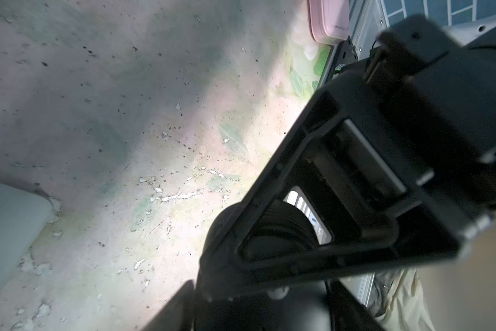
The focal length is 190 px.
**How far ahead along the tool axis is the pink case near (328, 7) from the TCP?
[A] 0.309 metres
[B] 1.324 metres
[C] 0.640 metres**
[A] 0.309 metres

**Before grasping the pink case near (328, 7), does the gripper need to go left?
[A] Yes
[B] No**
[B] No

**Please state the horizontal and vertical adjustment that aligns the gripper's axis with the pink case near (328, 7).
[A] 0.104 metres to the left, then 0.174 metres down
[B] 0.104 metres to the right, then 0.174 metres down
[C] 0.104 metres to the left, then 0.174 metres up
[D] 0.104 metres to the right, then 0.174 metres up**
[D] 0.104 metres to the right, then 0.174 metres up

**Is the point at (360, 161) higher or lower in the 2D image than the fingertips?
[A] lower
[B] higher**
[B] higher

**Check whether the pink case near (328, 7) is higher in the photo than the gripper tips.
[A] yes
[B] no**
[A] yes

